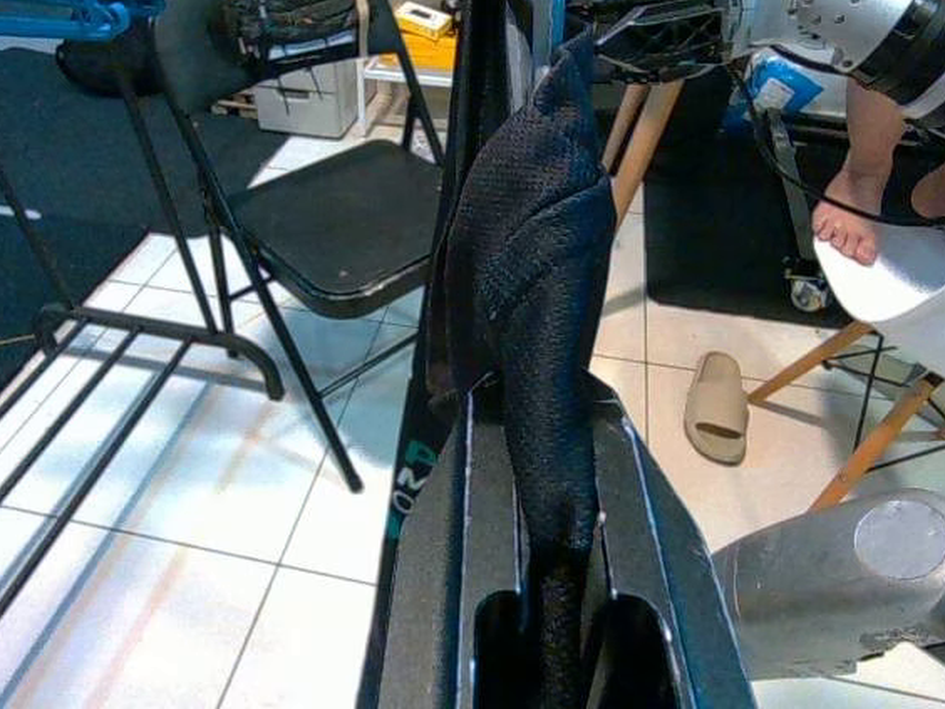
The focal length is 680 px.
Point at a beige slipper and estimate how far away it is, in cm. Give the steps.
Pixel: (716, 408)
Opposite edges: (686, 404), (747, 410)
Size in pixels = sqrt((747 - 686)^2 + (410 - 404)^2) = 61 px
Real size: about 10.9 cm
Distance = focal length * real size / size in pixels = 680 * 10.9 / 61 = 121.5 cm
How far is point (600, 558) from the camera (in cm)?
6.6
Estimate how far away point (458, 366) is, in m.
0.10
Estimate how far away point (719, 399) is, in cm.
123.5
